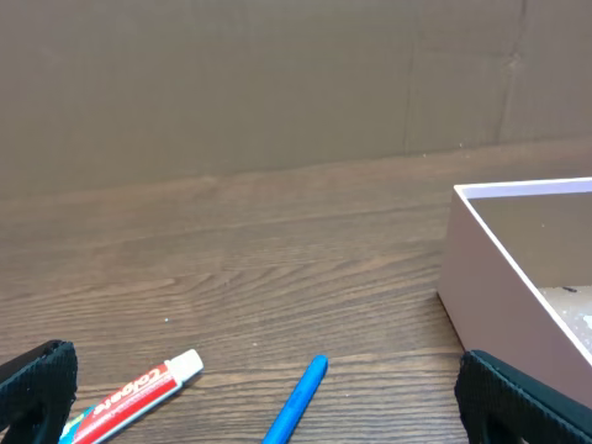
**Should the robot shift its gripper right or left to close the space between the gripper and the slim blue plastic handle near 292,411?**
Right

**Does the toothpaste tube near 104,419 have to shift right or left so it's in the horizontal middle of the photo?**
Right

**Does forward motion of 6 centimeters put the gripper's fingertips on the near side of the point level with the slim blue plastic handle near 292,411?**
Yes

